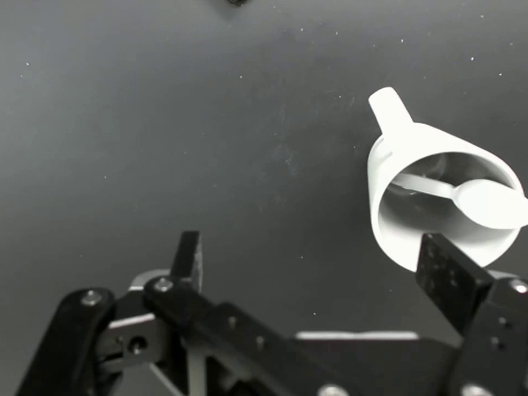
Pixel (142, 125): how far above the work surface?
0.0 cm
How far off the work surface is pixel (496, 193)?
11.9 cm
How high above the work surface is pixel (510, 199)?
12.6 cm
